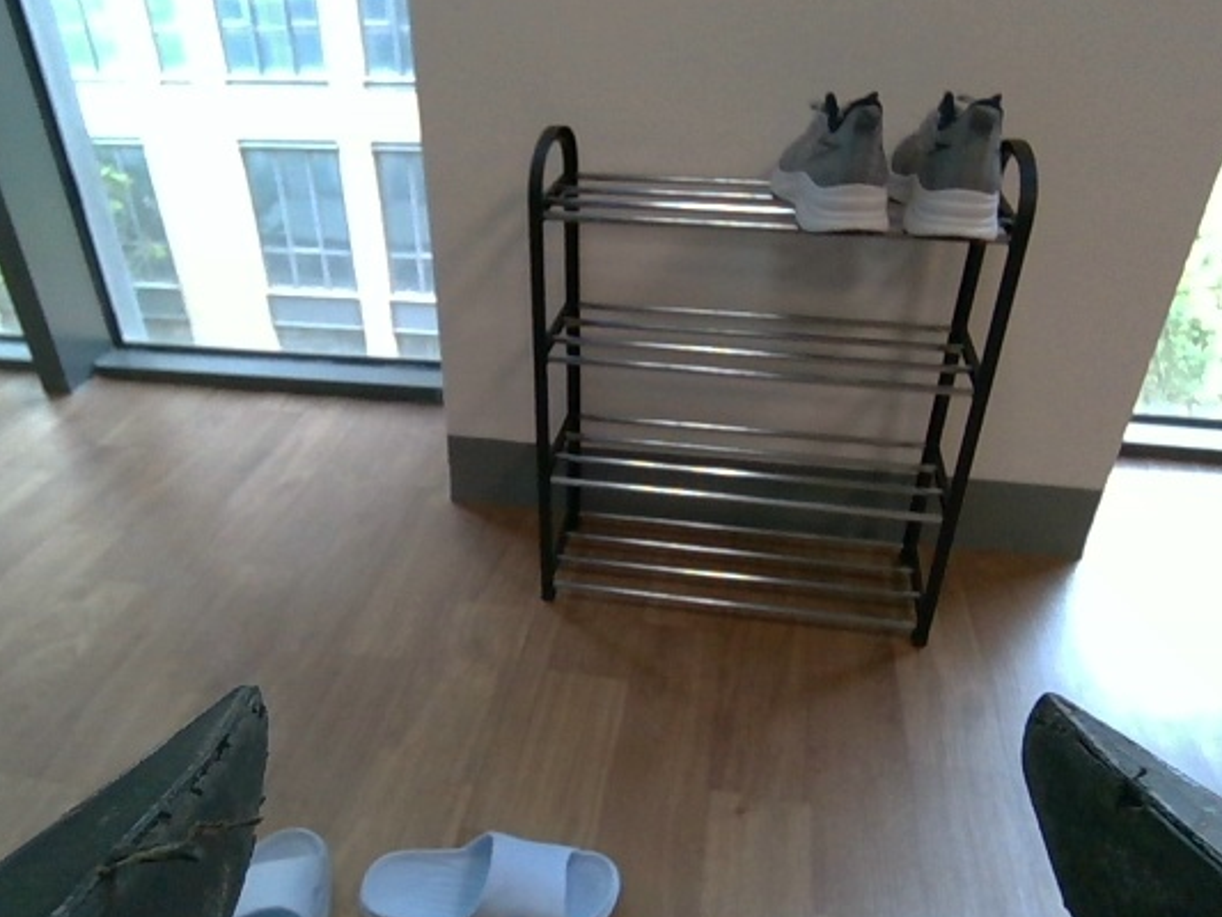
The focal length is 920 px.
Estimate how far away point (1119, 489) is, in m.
1.36
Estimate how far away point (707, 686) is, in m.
1.02
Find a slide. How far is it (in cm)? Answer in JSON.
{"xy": [494, 895], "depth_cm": 76.6}
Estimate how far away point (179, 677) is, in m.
1.04
